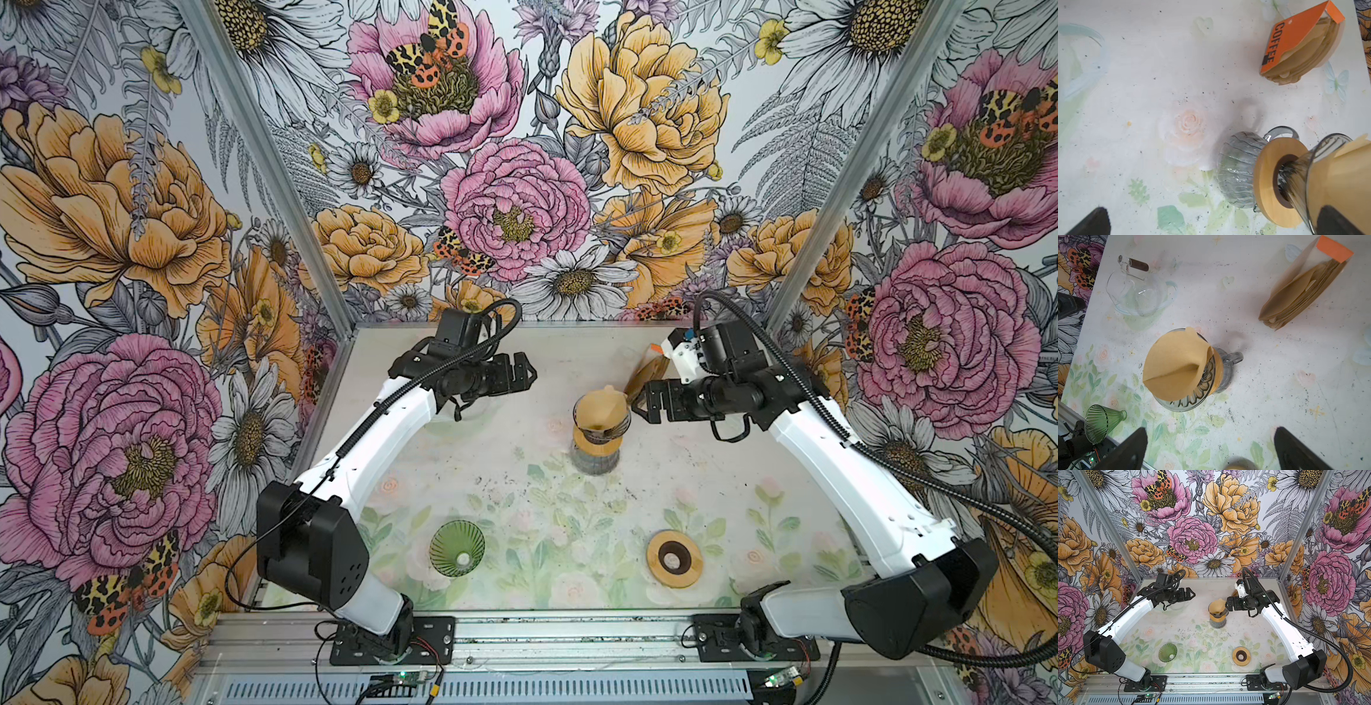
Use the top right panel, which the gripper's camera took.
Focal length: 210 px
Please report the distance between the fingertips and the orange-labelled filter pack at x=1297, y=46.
approx. 33.0 centimetres
